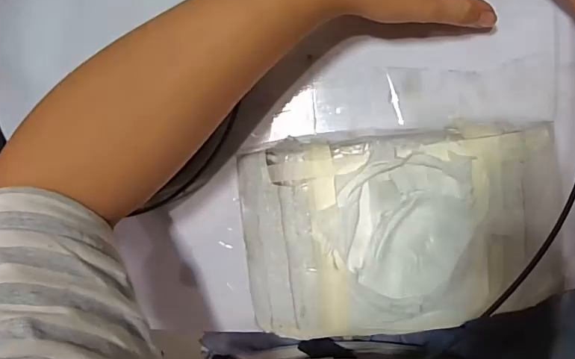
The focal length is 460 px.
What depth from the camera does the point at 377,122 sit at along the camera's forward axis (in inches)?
12.92

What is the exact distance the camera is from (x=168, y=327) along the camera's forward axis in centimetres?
36.5

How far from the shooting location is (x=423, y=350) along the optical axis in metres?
0.455

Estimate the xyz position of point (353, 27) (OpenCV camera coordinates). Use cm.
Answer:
(4.8, -11.2, 32.7)

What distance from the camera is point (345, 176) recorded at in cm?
30.1

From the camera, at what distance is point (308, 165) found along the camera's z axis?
0.309 meters

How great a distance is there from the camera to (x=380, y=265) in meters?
0.297

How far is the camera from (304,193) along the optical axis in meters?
0.310

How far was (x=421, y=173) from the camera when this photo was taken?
28.8 cm

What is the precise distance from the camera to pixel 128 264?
0.367 m

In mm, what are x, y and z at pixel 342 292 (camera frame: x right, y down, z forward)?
(36, 78, 308)

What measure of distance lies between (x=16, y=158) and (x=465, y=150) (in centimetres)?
28.5

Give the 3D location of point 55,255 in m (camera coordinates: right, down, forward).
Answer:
(-0.121, 0.044, 0.218)
